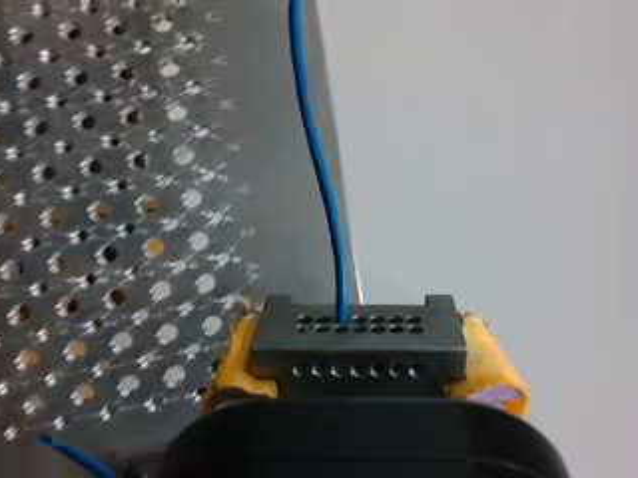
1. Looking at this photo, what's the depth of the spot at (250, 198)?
about 28.6 cm
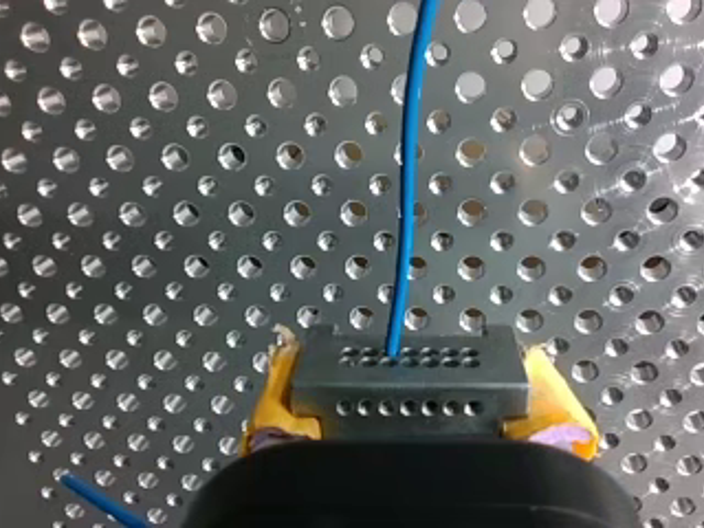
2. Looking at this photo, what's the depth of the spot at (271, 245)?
about 23.9 cm
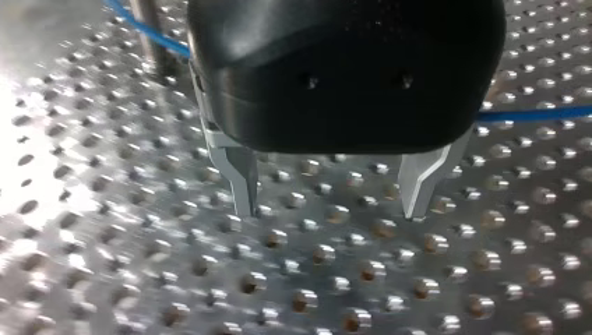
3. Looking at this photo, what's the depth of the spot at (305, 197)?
about 18.2 cm
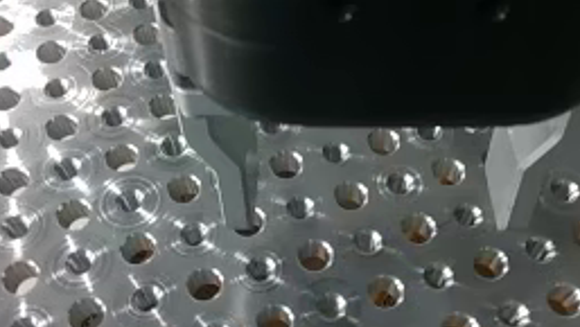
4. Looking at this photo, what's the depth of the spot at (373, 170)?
about 18.9 cm
